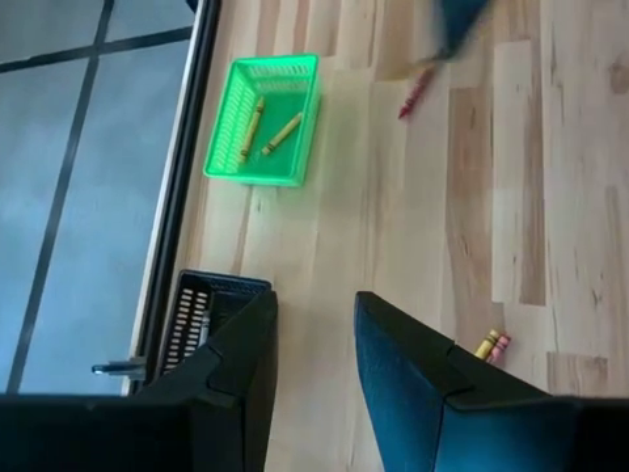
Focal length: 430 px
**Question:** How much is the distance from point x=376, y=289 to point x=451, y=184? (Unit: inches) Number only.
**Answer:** 5.2

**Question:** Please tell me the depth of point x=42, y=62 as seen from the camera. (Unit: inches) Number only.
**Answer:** 84.5

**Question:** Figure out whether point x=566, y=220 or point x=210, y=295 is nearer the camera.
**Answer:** point x=566, y=220

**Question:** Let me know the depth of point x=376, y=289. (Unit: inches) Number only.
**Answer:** 17.4

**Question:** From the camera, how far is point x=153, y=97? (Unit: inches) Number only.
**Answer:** 71.3

